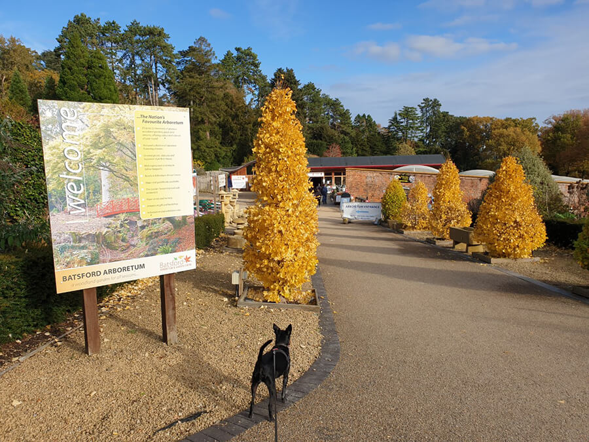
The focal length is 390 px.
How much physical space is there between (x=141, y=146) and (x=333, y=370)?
316 centimetres

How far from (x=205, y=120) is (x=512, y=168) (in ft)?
157

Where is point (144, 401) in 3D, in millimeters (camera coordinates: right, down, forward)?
(-1327, 1596, 3451)

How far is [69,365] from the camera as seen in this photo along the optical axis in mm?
4117

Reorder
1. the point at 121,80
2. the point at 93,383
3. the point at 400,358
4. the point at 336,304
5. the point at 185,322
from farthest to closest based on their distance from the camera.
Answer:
1. the point at 121,80
2. the point at 336,304
3. the point at 185,322
4. the point at 400,358
5. the point at 93,383

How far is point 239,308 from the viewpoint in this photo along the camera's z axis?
19.9 ft

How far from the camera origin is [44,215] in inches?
371

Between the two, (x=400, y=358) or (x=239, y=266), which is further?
(x=239, y=266)

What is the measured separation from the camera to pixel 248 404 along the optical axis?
11.3ft

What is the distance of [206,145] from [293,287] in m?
45.3

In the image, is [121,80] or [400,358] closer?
[400,358]

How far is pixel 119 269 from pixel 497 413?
3881 millimetres

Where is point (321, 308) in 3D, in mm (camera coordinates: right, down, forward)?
(435, 1405, 6258)

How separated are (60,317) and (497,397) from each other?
5247mm

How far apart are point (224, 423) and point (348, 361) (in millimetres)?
1689

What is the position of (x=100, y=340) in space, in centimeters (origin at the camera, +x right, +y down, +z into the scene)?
(-230, 141, 462)

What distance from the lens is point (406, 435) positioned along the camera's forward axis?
3.06 metres

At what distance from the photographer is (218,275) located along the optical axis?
804 cm

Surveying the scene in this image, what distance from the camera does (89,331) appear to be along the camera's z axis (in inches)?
168

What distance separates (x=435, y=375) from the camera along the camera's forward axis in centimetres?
403

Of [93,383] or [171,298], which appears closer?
[93,383]

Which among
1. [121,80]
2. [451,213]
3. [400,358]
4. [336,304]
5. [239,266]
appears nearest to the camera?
[400,358]

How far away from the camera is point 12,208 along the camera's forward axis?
350 inches
